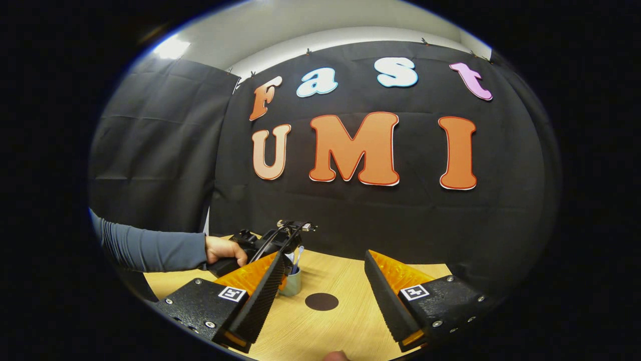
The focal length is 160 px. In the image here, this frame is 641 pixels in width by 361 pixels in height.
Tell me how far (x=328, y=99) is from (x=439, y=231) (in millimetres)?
767

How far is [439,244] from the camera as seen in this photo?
17.77 inches

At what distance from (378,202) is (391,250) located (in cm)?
23.2

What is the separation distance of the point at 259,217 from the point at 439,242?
885 mm

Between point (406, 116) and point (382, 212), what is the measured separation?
16.27 inches

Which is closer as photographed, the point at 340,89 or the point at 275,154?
the point at 340,89

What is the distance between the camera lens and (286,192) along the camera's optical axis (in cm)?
73.3

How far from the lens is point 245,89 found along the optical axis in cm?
87.0

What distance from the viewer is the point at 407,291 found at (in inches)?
2.51

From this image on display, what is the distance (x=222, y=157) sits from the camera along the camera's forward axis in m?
0.869

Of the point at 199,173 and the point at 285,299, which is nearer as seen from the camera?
the point at 285,299

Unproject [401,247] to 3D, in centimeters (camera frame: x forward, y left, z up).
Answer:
(52.2, -30.3, -27.2)

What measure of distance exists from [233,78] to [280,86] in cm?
58.8

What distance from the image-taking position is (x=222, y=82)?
0.795 meters

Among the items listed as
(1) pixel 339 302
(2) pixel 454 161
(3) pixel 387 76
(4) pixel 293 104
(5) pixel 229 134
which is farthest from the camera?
(5) pixel 229 134

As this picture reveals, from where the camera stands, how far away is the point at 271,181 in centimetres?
77.4

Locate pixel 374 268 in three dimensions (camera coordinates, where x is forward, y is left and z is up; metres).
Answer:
(0.109, -0.042, -0.077)

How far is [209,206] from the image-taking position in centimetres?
85.5

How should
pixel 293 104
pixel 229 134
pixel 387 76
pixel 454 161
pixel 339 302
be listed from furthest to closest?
1. pixel 229 134
2. pixel 293 104
3. pixel 387 76
4. pixel 454 161
5. pixel 339 302

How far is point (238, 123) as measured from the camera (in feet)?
2.835

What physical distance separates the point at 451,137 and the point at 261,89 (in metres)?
1.102

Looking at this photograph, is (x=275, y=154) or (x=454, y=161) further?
(x=275, y=154)

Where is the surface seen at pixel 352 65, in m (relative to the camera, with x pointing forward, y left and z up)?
(0.560, -0.146, 0.662)
